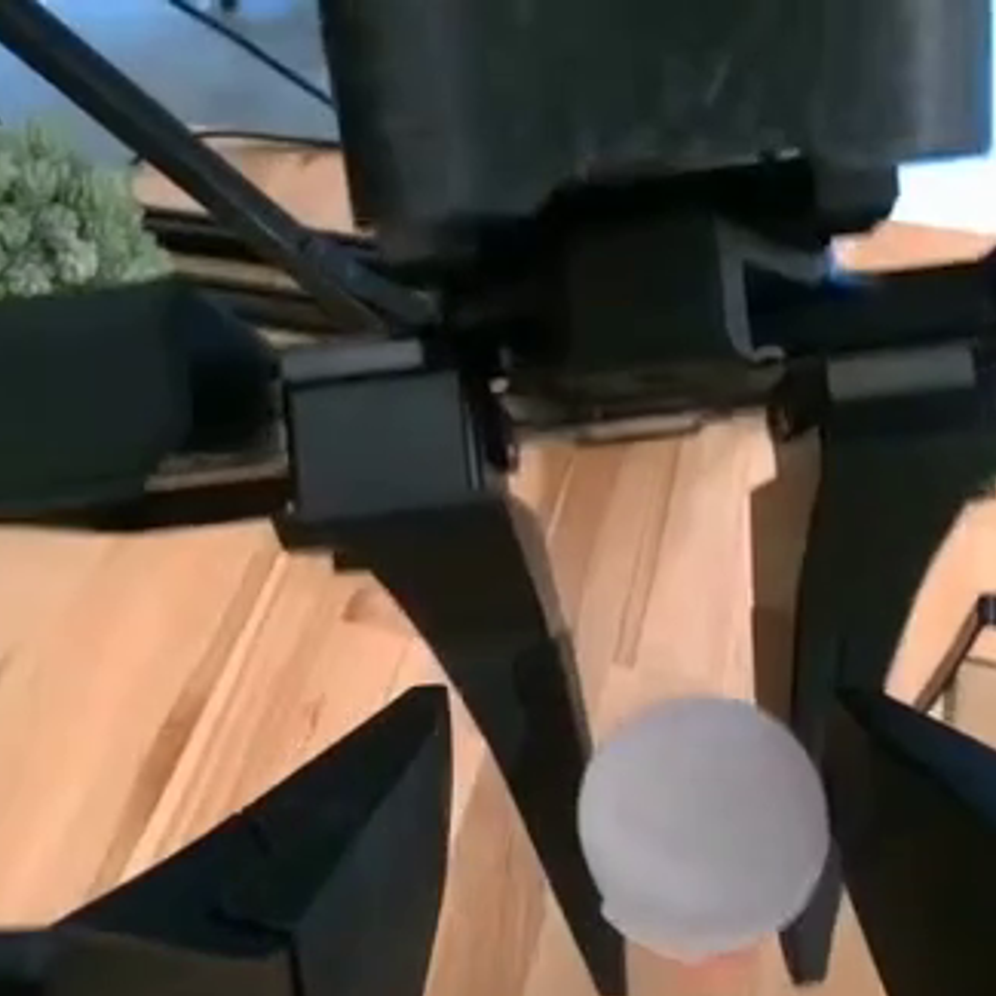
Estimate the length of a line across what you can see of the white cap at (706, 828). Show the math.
True size ≈ 2.6 cm
Endpoints: (667, 704), (743, 946)
Size in the image = √((743 - 667)² + (946 - 704)²) = 254 px
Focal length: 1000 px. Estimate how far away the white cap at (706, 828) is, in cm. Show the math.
Depth = focal length · true size / size in the image = 1000 · 2.6 / 254 = 10.2 cm
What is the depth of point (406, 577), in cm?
12.4
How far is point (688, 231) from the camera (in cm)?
11.0
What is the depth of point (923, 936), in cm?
8.2
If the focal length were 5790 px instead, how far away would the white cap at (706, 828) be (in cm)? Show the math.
Depth = focal length · true size / size in the image = 5790 · 2.6 / 254 = 59.3 cm
